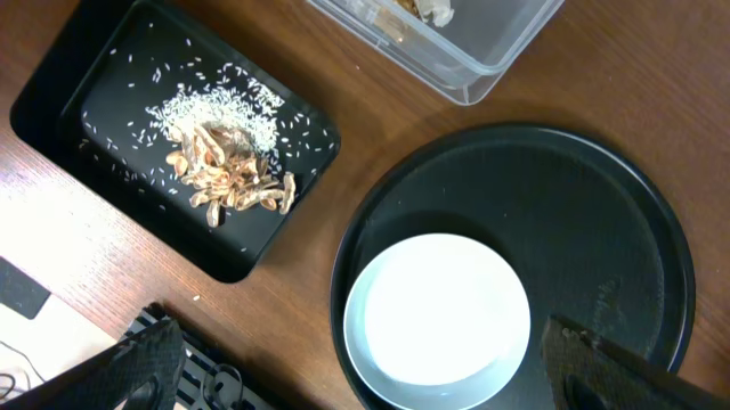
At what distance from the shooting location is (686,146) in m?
0.378

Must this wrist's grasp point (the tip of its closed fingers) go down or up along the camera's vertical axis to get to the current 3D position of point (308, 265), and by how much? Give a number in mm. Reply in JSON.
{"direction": "down", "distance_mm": 29}

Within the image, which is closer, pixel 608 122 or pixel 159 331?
pixel 159 331

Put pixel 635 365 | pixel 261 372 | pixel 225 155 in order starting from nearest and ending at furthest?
pixel 635 365
pixel 225 155
pixel 261 372

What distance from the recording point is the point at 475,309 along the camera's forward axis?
0.388 m

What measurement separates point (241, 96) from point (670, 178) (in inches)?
17.73

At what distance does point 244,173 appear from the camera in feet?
1.222

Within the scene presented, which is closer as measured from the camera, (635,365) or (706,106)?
(635,365)

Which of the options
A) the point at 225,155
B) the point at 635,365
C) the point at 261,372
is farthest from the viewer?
the point at 261,372

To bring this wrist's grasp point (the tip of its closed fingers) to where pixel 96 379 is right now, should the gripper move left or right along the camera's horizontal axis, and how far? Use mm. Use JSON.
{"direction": "left", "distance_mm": 47}

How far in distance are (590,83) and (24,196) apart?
60.2 cm

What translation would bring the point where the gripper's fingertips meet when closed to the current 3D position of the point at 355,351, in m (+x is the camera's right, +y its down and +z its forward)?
(-0.011, 0.115, 0.283)

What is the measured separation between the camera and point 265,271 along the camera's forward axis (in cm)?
39.2

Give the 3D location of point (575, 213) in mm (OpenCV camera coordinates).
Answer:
(216, 8, 381)

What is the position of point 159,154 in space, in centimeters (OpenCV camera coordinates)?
(-21.5, -5.4, 38.1)

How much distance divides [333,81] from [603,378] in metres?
0.355

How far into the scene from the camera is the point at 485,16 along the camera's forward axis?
368 millimetres

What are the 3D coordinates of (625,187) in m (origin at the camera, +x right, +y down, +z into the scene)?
(0.263, -0.019, 0.373)

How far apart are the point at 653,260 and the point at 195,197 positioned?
1.573 ft

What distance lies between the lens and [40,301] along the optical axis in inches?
15.60

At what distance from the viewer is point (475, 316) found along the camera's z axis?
38.9 centimetres

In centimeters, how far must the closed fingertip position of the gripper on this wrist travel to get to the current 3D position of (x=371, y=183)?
29.5

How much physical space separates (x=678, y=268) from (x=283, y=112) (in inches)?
16.91

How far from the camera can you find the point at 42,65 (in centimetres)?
34.1

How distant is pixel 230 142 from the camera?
373 mm

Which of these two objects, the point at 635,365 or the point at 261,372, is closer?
the point at 635,365

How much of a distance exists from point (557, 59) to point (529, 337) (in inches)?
11.42
